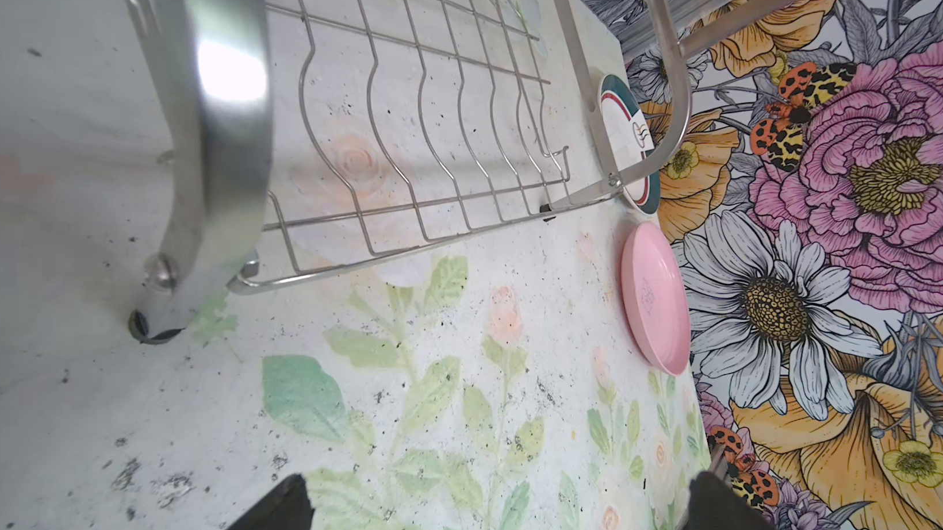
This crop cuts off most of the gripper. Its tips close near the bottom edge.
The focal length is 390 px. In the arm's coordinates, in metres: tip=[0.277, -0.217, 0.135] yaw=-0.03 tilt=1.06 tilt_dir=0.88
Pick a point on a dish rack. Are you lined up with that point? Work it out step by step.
Dish rack: pixel (425, 20)
Spot straight below the gripper: (293, 452)
Offset right in the image ~ 0.056 m
Offset up in the image ~ 0.293 m
Image right, in the arm's axes = (cos(yaw), sin(yaw)) = (cos(-0.03), sin(-0.03)) = (1.000, -0.030)
Image up, in the arm's axes = (-sin(yaw), cos(yaw)) = (0.030, 1.000)
Move = offset right * image right + offset up * image up = 0.056 * (1.000, -0.030) + 0.293 * (0.030, 1.000) = (0.065, 0.291) m
Target = tip + move = (0.277, -0.217) + (0.065, 0.291) = (0.342, 0.074) m
Distance to move = sqrt(0.065**2 + 0.291**2) = 0.298 m
Lined up (within 0.02 m)? 0.298 >= 0.02, so no
